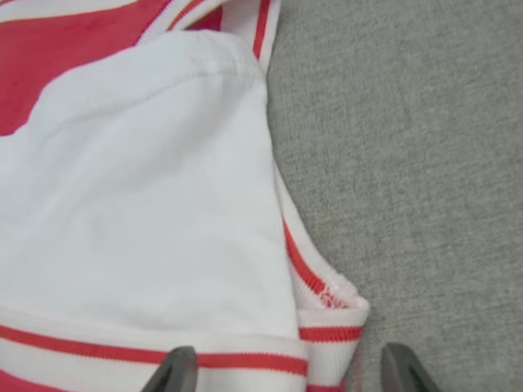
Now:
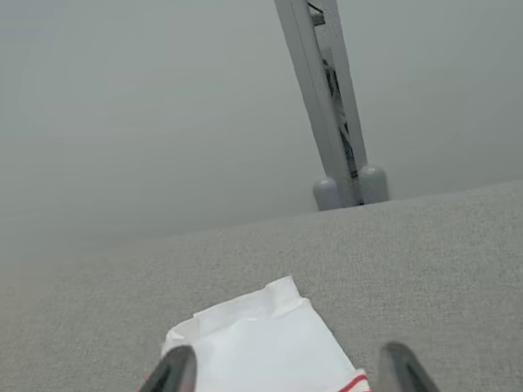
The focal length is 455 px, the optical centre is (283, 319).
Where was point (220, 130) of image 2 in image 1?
out of view
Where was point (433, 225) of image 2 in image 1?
out of view
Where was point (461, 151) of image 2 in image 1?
out of view
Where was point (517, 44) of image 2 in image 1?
out of view
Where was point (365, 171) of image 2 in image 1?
out of view
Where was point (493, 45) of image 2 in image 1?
out of view
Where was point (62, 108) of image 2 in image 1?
out of view
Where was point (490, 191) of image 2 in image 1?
out of view
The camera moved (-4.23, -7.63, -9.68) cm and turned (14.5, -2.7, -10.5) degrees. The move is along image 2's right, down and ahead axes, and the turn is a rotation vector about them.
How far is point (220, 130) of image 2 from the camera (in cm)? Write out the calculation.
In image 1: out of view, so can't triangulate
Depth by eye ≈ 65.5 cm
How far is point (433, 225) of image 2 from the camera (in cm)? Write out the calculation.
In image 1: out of view, so can't triangulate
Depth by eye ≈ 36.6 cm
